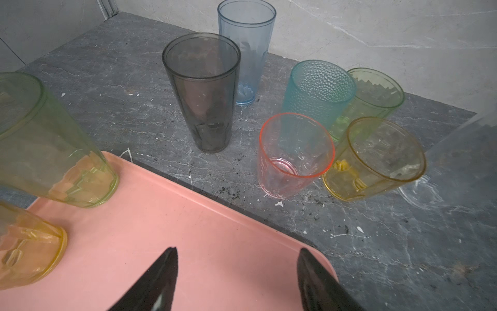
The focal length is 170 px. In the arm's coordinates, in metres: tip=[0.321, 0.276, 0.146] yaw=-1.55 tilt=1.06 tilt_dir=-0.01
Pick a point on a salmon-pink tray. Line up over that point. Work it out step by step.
Salmon-pink tray: pixel (237, 261)
Where the gripper would land: (230, 268)
Offset right in the picture ≈ 0.008 m
Offset up in the picture ≈ 0.006 m
Picture right, in the arm's axes = (cos(yaw), sin(yaw)) = (cos(-1.55), sin(-1.55)) = (0.021, -1.000)
Picture up, in the arm's axes = (-sin(yaw), cos(yaw)) = (1.000, 0.021)
Move = offset right × picture right + offset up × picture up = 0.008 × (0.021, -1.000) + 0.006 × (1.000, 0.021) = (0.006, -0.008) m
New position = tip + move = (0.321, 0.276) + (0.006, -0.008) = (0.327, 0.268) m
Length of the move = √(0.006² + (-0.008)²) = 0.010 m
Lined up to begin with (within 0.02 m)? 0.010 < 0.02, so yes
